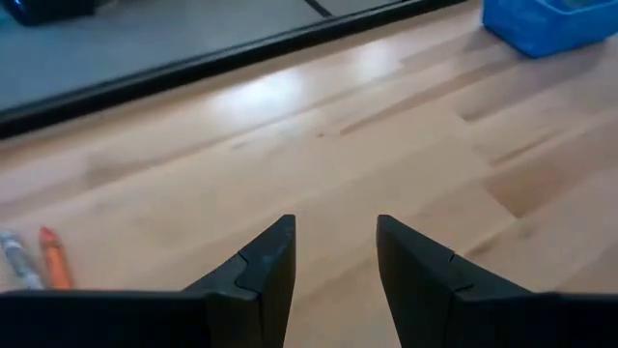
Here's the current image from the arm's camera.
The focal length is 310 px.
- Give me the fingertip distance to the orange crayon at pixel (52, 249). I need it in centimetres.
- Looks like 21.8 cm.
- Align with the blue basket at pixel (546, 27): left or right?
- Right for the blue basket at pixel (546, 27).
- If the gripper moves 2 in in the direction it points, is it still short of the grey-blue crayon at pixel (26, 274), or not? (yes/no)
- yes
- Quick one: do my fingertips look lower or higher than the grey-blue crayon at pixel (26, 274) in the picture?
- The fingertips are higher in the picture.
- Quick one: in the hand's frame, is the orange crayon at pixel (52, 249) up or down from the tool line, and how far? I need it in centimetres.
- Move the gripper 6.5 cm down.
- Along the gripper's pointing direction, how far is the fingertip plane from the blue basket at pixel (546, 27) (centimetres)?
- Estimated 25.7 cm.
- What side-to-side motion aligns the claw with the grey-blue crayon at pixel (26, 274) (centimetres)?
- 19.5 cm to the left or so.
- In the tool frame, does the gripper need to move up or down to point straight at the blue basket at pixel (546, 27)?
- The gripper should go up.
